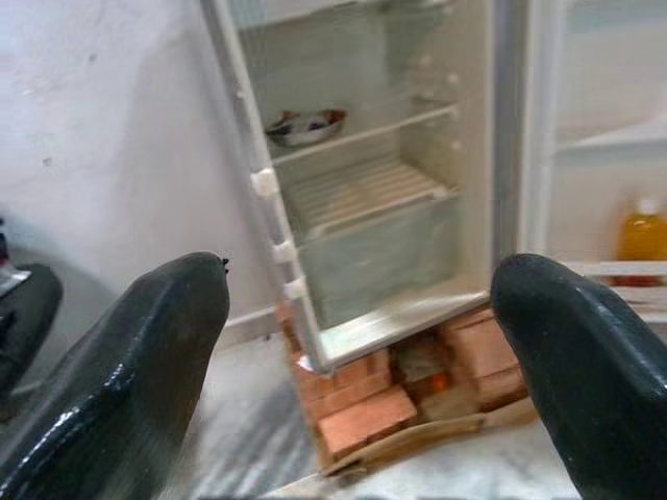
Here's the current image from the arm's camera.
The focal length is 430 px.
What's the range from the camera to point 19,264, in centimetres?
100.9
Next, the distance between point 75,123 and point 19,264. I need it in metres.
0.372
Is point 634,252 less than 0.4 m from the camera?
no
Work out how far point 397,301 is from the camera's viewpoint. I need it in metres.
0.965
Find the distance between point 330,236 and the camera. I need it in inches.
32.9
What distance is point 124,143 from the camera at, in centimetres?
96.0
